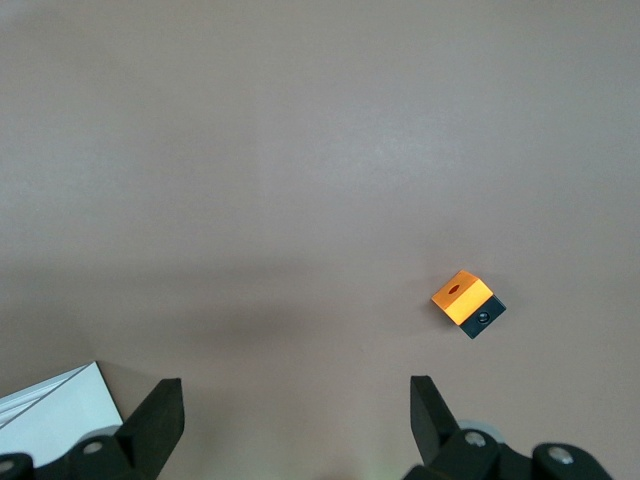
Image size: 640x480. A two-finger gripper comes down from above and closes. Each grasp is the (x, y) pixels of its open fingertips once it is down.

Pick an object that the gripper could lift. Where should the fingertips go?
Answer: [[447, 323], [489, 284]]

